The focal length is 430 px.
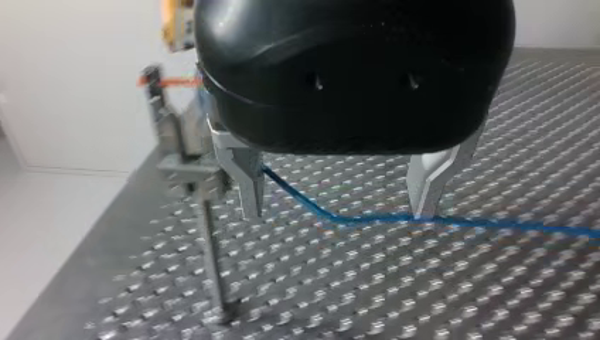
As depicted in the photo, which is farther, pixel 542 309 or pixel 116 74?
pixel 116 74

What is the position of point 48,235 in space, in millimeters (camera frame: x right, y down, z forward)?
(-808, 178, 1369)

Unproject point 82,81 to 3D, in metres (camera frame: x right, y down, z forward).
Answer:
(-0.697, -0.310, 1.364)

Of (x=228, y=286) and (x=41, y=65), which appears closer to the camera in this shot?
(x=228, y=286)

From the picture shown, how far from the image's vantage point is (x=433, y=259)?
0.324 meters

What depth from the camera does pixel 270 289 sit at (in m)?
0.304

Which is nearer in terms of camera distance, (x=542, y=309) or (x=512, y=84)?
(x=542, y=309)

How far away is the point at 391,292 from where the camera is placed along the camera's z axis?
0.995 ft

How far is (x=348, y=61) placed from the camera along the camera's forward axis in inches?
3.05

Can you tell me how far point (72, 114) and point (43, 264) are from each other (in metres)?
0.501

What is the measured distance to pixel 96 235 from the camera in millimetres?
350

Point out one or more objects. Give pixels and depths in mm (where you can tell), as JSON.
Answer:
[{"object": "clip", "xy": [186, 166], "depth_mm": 207}, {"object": "blue cable", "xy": [368, 220]}]

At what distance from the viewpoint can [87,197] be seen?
4.966ft

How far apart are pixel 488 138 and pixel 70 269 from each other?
410 millimetres

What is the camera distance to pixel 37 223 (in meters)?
1.418

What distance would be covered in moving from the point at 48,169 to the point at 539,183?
1700mm

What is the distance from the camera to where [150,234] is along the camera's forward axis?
1.150ft

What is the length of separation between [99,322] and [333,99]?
0.268 m
